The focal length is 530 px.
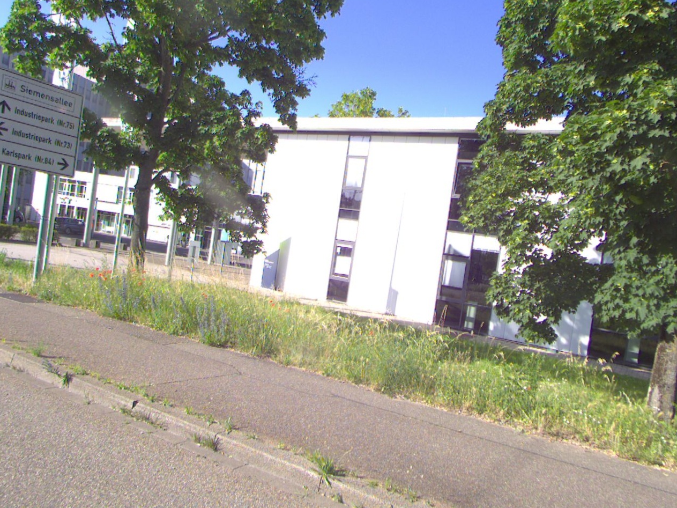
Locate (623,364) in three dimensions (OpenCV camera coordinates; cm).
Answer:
(995, 370, 1830)

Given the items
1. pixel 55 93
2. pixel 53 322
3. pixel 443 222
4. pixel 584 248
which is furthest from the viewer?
pixel 443 222

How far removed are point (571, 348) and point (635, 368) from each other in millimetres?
2098

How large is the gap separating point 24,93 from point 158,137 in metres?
3.57

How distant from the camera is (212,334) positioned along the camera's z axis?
7.95 m

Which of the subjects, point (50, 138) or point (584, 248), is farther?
point (50, 138)

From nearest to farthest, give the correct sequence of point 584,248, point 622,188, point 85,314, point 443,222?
point 622,188, point 584,248, point 85,314, point 443,222

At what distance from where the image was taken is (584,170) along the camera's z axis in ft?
17.5

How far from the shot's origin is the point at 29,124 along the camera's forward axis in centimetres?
1098

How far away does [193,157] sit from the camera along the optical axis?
14.6 m

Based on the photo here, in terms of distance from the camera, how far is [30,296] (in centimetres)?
1071

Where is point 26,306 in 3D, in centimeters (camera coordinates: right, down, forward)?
(-549, 88, 933)

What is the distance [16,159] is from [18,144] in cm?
31

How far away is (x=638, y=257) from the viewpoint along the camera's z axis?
6.21m

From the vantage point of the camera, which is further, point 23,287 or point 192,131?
point 192,131

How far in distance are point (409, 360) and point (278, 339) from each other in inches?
93.2

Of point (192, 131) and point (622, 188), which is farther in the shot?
point (192, 131)

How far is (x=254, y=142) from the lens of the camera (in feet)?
41.5

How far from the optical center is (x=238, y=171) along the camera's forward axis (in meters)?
16.2

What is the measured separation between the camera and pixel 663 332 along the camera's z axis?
8.08m

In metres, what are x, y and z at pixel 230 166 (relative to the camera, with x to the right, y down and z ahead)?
(-3.11, -2.42, 15.34)

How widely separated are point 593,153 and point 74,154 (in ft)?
35.1

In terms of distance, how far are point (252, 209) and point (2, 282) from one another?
636cm
